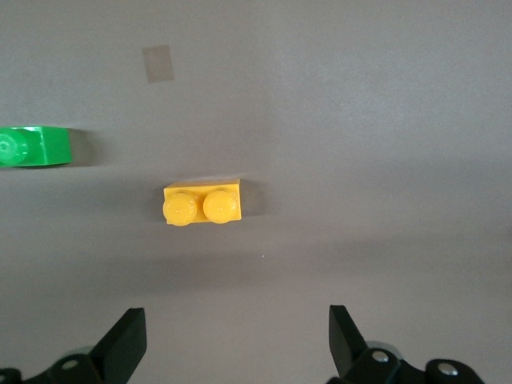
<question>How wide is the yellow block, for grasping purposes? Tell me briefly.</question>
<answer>1.3 inches wide.</answer>
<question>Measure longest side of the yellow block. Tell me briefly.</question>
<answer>Somewhere around 2.4 inches.</answer>
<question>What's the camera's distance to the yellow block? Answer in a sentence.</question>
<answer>The depth is 9.6 inches.</answer>
